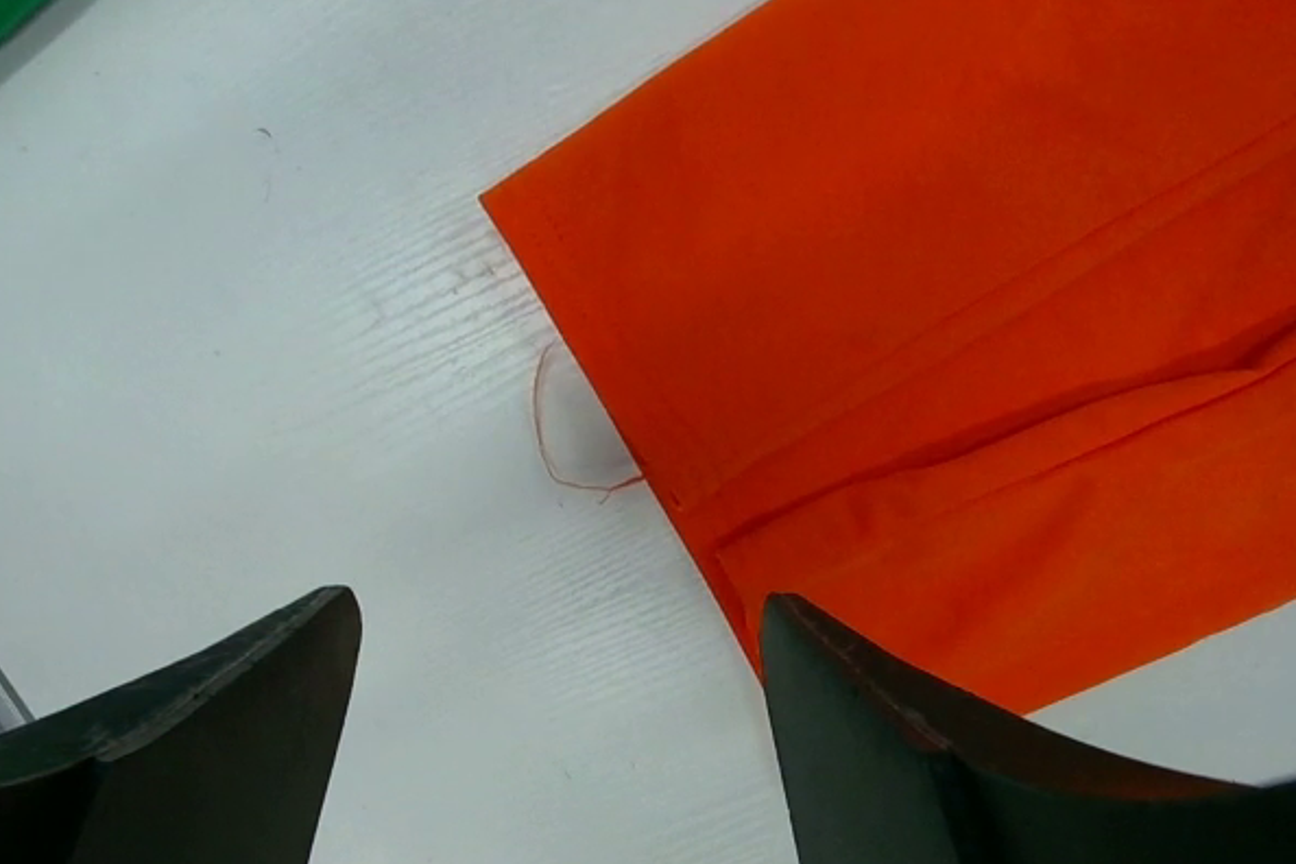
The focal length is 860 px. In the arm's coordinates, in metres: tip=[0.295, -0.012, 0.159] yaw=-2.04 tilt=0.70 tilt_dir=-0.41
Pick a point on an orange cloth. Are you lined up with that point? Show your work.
Orange cloth: at (915, 282)
Where the gripper would land, going straight down: (594, 482)
Error right in the image: about 0.099 m
Error up in the image: about 0.066 m
Image right, in the arm's axes = (cos(yaw), sin(yaw)) = (cos(-2.04), sin(-2.04)) = (-0.452, -0.892)
Image up, in the arm's axes = (-sin(yaw), cos(yaw)) = (0.892, -0.452)
Move = error right * image right + error up * image up = 0.099 * (-0.452, -0.892) + 0.066 * (0.892, -0.452) = (0.014, -0.118) m
New position = tip + move = (0.295, -0.012) + (0.014, -0.118) = (0.309, -0.130) m
Length of the move = sqrt(0.014^2 + (-0.118)^2) = 0.119 m
Lined up (within 0.02 m)? 0.119 >= 0.02, so no
